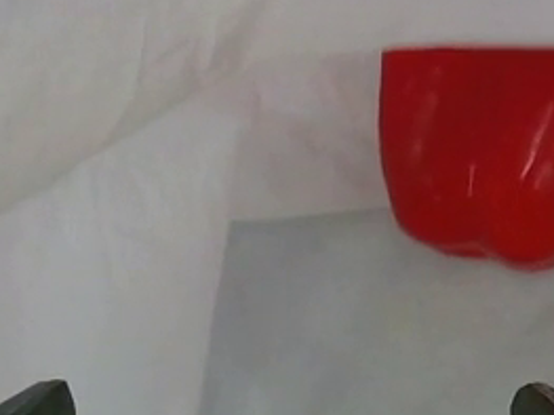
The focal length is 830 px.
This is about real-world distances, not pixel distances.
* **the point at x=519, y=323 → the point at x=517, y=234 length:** 0.039 metres.
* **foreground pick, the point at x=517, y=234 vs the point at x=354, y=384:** The point at x=517, y=234.
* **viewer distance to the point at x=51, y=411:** 0.135 metres.
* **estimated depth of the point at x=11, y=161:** 0.282 metres.
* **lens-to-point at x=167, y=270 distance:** 0.253 metres.
